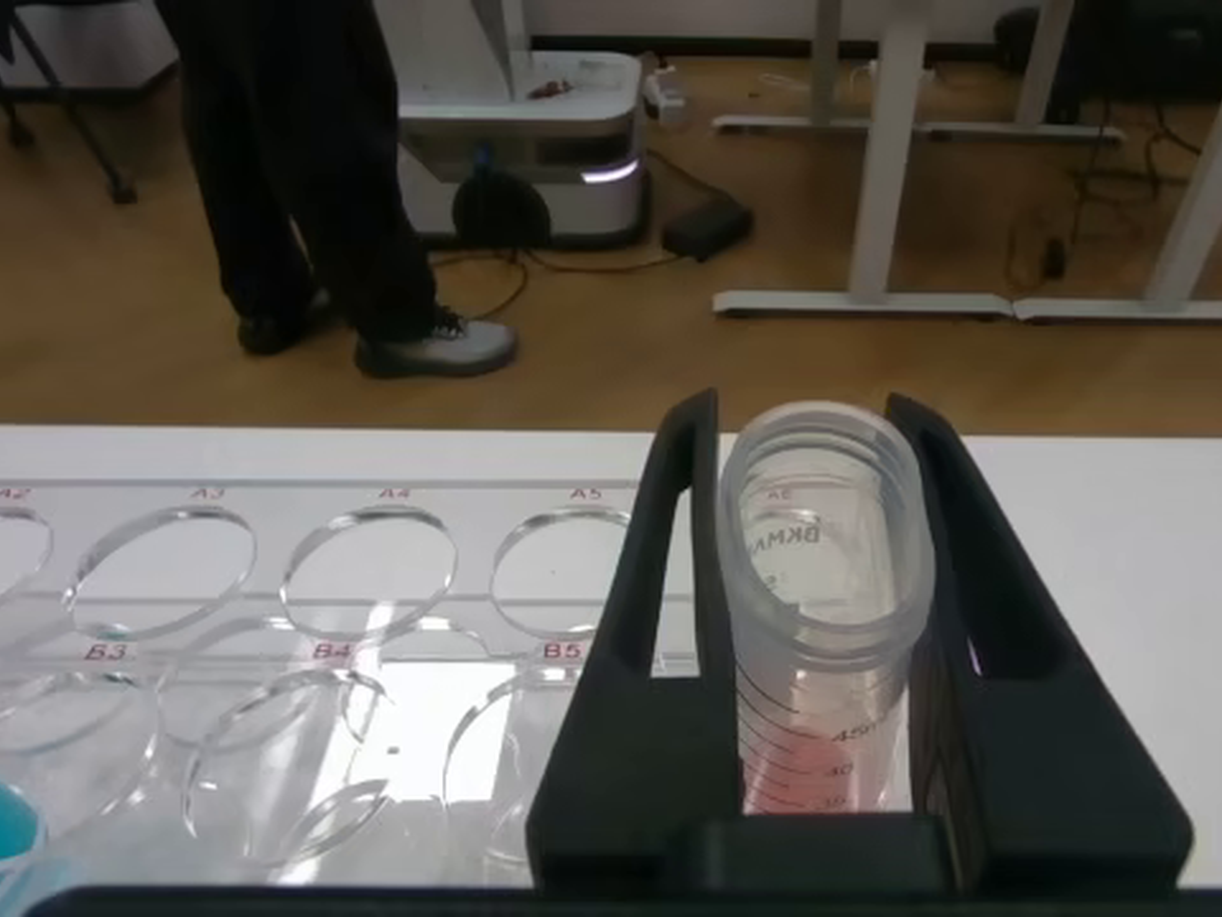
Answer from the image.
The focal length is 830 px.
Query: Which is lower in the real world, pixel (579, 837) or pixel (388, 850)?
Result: Pixel (388, 850)
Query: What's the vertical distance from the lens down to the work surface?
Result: 180 mm
